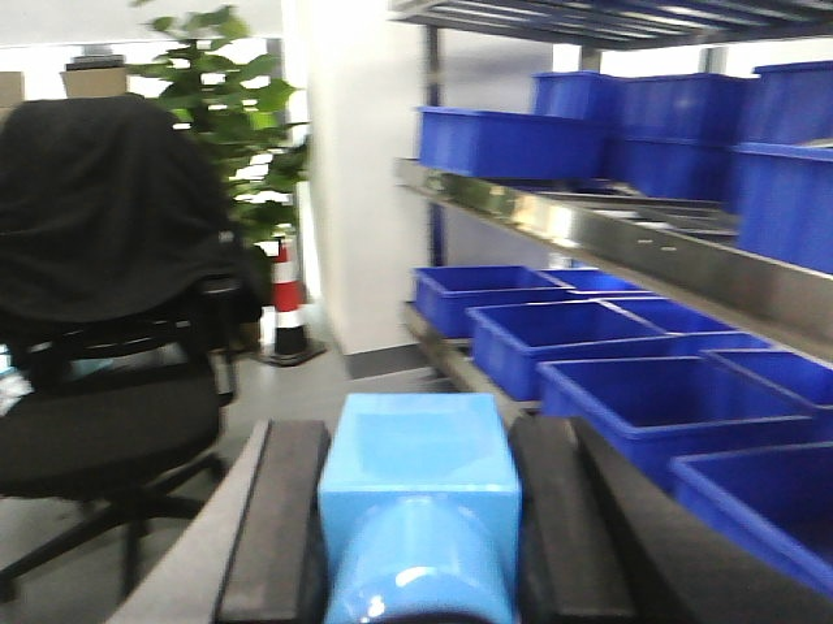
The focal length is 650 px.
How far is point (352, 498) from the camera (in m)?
0.091
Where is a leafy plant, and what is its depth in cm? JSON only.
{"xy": [229, 103], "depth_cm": 243.8}
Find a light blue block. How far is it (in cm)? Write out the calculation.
Position in the image: (421, 486)
Opposite edges: (320, 508), (519, 508)
Apparent size = 519 - 320 = 199 px
Actual size ~ 2.8 cm
Depth = focal length * actual size / apparent size = 650 * 2.8 / 199 = 9.1 cm
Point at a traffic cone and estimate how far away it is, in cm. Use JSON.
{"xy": [293, 347], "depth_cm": 261.8}
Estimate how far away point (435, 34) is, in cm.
209.9
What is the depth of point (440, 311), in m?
1.996
